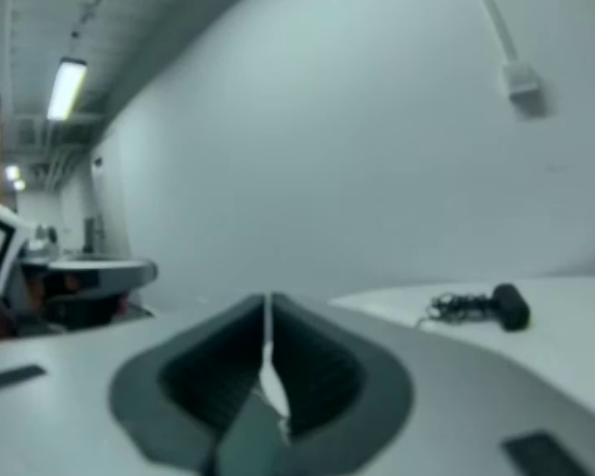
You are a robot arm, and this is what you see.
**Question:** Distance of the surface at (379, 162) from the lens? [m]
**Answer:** 0.804 m.

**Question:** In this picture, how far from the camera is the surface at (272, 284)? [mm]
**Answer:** 1219 mm.

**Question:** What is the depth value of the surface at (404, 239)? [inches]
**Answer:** 32.9 in.

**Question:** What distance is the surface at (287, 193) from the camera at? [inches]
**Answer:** 40.9 in.

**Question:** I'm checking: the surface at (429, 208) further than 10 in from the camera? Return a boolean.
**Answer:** True

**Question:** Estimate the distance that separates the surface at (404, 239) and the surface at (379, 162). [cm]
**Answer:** 27.5 cm.

